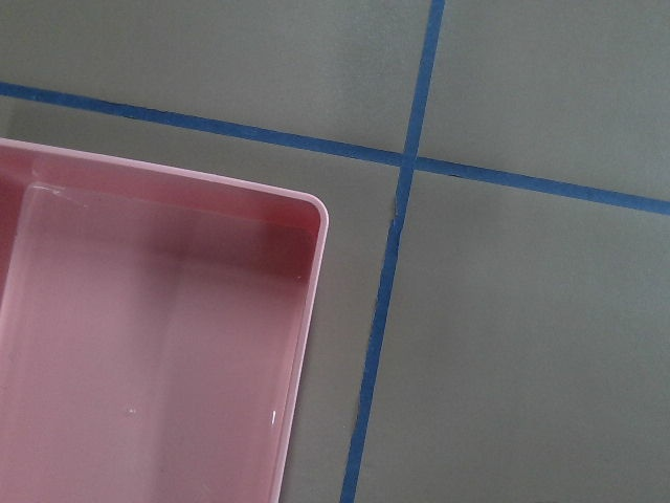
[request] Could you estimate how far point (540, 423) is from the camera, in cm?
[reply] Roughly 36.0 centimeters
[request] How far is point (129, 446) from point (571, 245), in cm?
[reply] Roughly 36.3 centimeters
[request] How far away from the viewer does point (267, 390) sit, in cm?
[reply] Roughly 36.0 centimeters
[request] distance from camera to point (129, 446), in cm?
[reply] Roughly 35.8 centimeters
